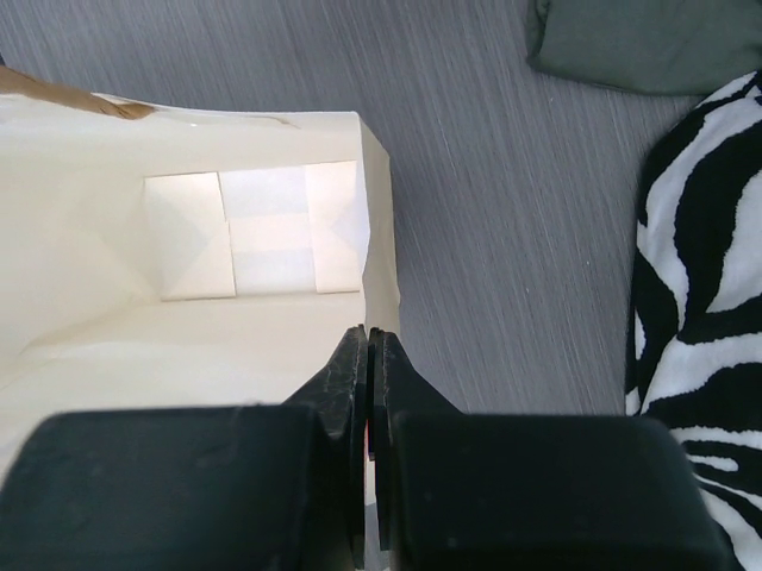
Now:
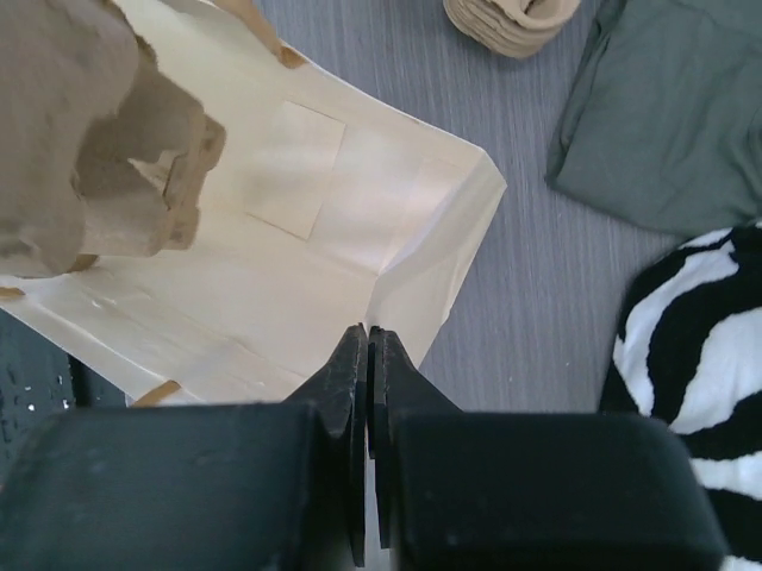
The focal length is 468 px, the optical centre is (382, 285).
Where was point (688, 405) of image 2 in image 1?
[728, 277]
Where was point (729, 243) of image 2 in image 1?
[754, 88]
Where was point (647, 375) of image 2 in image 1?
[676, 256]
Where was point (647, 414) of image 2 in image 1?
[683, 298]
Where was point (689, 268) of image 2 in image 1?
[711, 126]
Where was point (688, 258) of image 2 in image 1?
[708, 116]
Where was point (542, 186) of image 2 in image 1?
[525, 70]
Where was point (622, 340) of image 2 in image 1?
[644, 224]
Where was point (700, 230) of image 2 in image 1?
[718, 82]
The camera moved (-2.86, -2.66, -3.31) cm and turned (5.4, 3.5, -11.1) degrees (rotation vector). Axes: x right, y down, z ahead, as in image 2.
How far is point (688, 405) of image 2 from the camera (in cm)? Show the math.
Same point in image 1: (728, 277)
Lens distortion: small
With the camera's turn undone = (728, 277) rotated by (-5.4, -3.5, 11.1) degrees = (680, 382)
Shift in y = 382 − 405 = -23 px
Pixels from centre = 382 − 285 = 97 px
Depth = (focal length × move down − pixels from centre × move ahead) / shift = (468 × (-2.66) − 97 × (-3.31)) / (-23) = (-1244.88 − (-321.07)) / (-23) = -923.81 / (-23) = 40.2 cm
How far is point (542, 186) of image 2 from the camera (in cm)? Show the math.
Same point in image 1: (525, 70)
Lens distortion: small
With the camera's turn undone = (525, 70) rotated by (-5.4, -3.5, 11.1) degrees = (522, 151)
Shift in y = 151 − 186 = -35 px
Pixels from centre = 151 − 285 = -134 px
Depth = (focal length × move down − pixels from centre × move ahead) / shift = (468 × (-2.66) − (-134) × (-3.31)) / (-35) = (-1244.88 − 443.54) / (-35) = -1688.42 / (-35) = 48.2 cm
